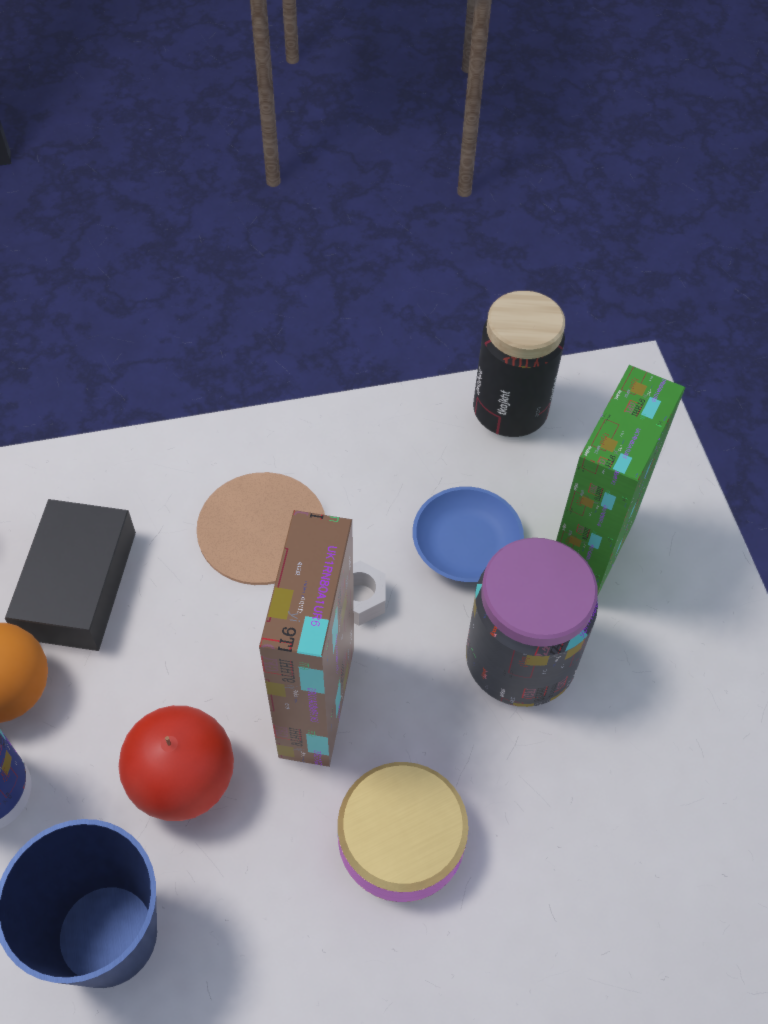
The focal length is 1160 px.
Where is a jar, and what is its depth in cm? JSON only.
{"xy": [531, 621], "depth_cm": 73.9}
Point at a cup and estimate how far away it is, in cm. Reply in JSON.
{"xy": [79, 905], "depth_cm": 74.6}
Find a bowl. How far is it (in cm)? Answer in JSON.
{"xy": [464, 531], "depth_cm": 90.0}
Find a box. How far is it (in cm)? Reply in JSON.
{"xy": [310, 636], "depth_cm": 65.4}
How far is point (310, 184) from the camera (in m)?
2.300
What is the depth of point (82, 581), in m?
0.836
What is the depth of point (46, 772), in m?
0.796
